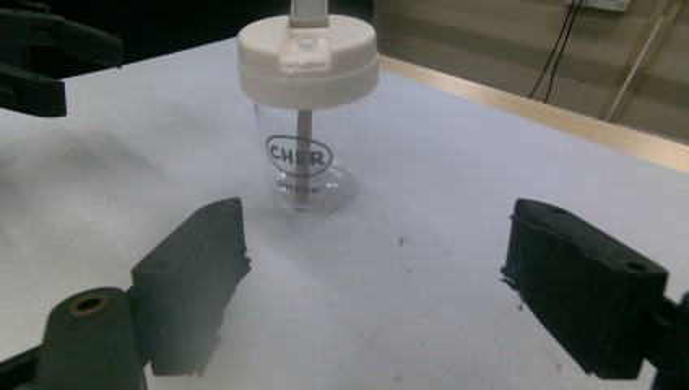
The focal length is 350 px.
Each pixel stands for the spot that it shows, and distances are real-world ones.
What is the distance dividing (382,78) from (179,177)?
0.275 meters

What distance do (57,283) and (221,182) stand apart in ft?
0.391

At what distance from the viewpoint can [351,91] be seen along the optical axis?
186mm

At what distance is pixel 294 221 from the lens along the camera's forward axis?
245 millimetres

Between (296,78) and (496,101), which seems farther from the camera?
(496,101)

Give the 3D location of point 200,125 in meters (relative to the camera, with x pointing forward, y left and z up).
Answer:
(0.348, 0.141, 0.068)

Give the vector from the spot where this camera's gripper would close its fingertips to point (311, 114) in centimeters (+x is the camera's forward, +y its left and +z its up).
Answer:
(7.9, 2.7, 5.0)

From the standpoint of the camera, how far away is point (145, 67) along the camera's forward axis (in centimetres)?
47.0

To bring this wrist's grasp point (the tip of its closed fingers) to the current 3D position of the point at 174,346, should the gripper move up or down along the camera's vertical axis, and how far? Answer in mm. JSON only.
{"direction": "down", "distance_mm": 23}

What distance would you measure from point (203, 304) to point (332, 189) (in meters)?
0.173

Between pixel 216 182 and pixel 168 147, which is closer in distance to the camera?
pixel 216 182

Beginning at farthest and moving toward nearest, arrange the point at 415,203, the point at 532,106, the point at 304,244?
the point at 532,106
the point at 415,203
the point at 304,244

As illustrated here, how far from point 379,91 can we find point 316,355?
0.318 m

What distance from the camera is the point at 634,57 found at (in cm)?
112.9

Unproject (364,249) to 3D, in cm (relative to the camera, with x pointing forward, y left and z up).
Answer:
(22.6, -1.3, -3.5)

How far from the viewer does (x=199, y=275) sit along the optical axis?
72 millimetres

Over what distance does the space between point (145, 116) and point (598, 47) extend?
138.8 centimetres

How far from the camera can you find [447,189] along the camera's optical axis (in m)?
0.274

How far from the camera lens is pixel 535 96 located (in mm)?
1342

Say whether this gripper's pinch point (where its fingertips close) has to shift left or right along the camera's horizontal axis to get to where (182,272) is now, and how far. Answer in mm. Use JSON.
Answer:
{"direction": "left", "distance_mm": 39}

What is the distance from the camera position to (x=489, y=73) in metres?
1.404

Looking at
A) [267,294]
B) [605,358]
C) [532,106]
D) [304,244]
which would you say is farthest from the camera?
[532,106]

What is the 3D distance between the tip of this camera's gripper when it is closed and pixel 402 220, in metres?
0.139

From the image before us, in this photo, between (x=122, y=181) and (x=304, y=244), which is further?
(x=122, y=181)

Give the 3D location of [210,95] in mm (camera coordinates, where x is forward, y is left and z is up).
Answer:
(403, 153, 114)

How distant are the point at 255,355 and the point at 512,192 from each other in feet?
0.706

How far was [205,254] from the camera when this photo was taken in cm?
7.4
